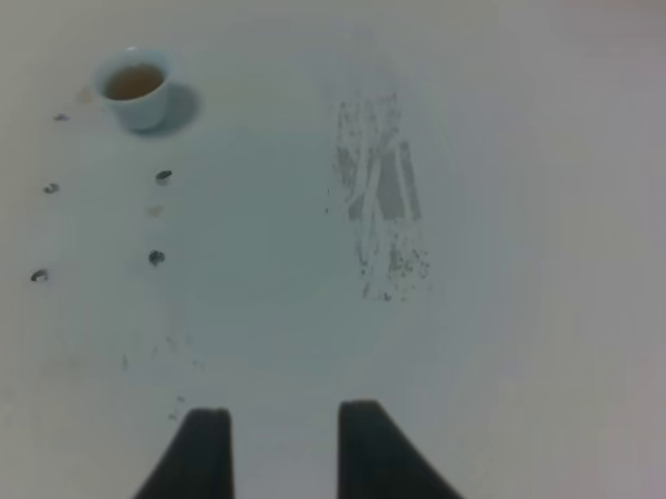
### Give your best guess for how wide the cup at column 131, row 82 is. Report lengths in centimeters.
5.1

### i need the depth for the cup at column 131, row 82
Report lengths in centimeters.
53.8

